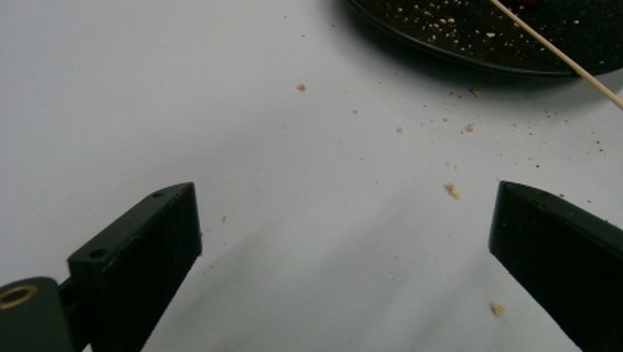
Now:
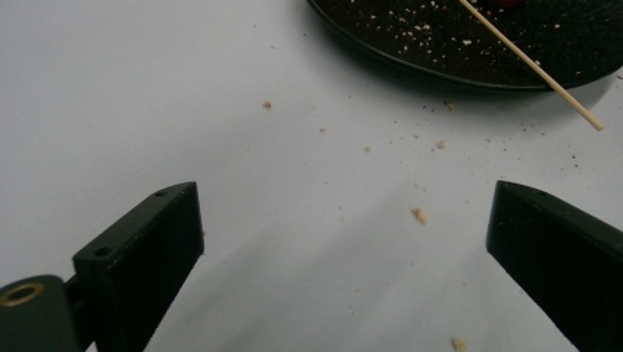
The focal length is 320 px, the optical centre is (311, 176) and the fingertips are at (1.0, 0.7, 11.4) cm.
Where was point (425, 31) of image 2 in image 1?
[450, 24]
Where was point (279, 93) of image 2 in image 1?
[312, 77]
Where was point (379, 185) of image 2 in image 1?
[412, 163]
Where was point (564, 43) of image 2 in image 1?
[585, 37]
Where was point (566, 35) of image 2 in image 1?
[586, 30]
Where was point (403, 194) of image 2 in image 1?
[435, 172]
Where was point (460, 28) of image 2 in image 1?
[483, 22]
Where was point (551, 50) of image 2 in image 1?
[573, 43]
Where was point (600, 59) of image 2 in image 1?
[620, 51]
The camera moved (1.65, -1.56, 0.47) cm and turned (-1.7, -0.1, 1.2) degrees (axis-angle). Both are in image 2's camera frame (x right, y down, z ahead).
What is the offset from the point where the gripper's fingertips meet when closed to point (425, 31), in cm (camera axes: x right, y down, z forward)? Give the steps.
Same point in image 1: (450, 24)
Lens distortion: small
With the camera's turn undone = (450, 24) rotated by (1.7, 0.1, -1.2) degrees = (449, 9)
Shift in x = 449 − 425 = 24 px
Pixels from centre = 449 − 311 = 138 px
Depth = (focal length × move right − pixels from centre × move ahead) ÷ shift = (320 × 1.65 − 138 × 0.47) ÷ 24 = (528 − 64.86) ÷ 24 = 463.14 ÷ 24 = 19.3 cm
Right of the camera = (x − centre x) × depth ÷ focal length = (425 − 311) × 19.3 ÷ 320 = 6.9 cm
Down from the camera = (y − centre y) × depth ÷ focal length = (31 − 176) × 19.3 ÷ 320 = -8.7 cm
Offset = (right, down, depth) − fingertips = (6.9, -8.7, 19.3) − (1.0, 0.7, 11.4) = (5.9, -9.4, 7.9) cm
Between the fingers? no
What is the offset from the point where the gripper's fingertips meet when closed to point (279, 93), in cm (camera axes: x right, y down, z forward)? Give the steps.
Same point in image 1: (312, 77)
Lens distortion: small
With the camera's turn undone = (312, 77) rotated by (1.7, 0.1, -1.2) degrees = (310, 66)
Shift in x = 310 − 279 = 31 px
Pixels from centre = 310 − 311 = -1 px
Depth = (focal length × move right − pixels from centre × move ahead) ÷ shift = (320 × 1.65 − (-1) × 0.47) ÷ 31 = (528 − (-0.47)) ÷ 31 = 528.47 ÷ 31 = 17.0 cm
Right of the camera = (x − centre x) × depth ÷ focal length = (279 − 311) × 17.0 ÷ 320 = -1.7 cm
Down from the camera = (y − centre y) × depth ÷ focal length = (93 − 176) × 17.0 ÷ 320 = -4.4 cm
Offset = (right, down, depth) − fingertips = (-1.7, -4.4, 17.0) − (1.0, 0.7, 11.4) = (-2.7, -5.1, 5.6) cm
Between the fingers? no
